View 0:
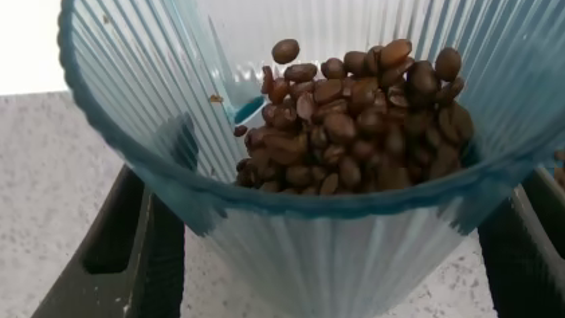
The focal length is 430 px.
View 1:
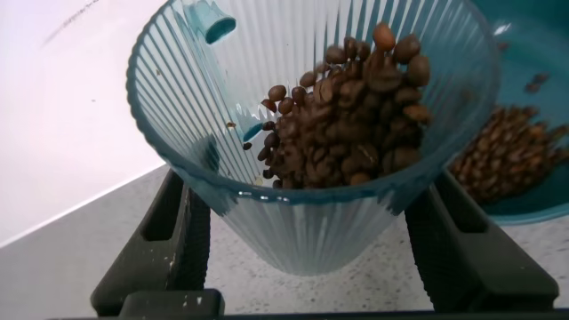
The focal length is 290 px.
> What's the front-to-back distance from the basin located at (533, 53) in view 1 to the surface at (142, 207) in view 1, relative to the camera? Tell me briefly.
Looks like 20.6 centimetres.
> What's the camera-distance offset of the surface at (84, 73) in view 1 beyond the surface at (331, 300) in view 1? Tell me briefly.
5.8 centimetres more distance.
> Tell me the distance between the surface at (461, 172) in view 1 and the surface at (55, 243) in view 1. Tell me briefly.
Straight line: 67.8 centimetres.
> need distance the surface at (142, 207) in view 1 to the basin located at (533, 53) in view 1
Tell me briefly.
~51.8 centimetres
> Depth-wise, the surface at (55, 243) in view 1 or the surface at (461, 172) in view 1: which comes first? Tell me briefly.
The surface at (461, 172) in view 1 is nearer.
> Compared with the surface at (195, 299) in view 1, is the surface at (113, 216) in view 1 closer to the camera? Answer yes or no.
No
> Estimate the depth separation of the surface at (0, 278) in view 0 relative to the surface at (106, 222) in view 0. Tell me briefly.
I'd say 19.4 centimetres.
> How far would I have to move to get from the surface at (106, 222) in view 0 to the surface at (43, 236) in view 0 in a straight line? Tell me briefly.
Approximately 24.9 centimetres.
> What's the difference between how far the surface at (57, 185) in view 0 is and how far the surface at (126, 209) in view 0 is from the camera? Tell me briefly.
About 23.0 centimetres.
